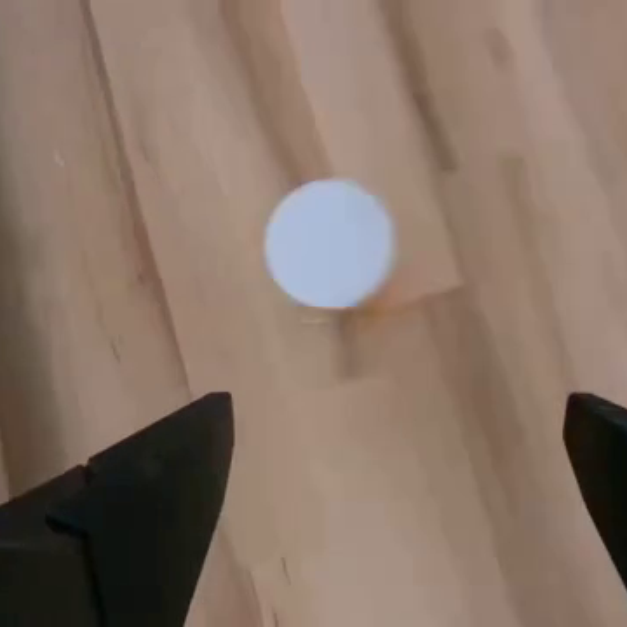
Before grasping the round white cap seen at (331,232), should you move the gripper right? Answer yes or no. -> no
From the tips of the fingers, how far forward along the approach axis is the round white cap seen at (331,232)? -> About 10 cm along the axis.
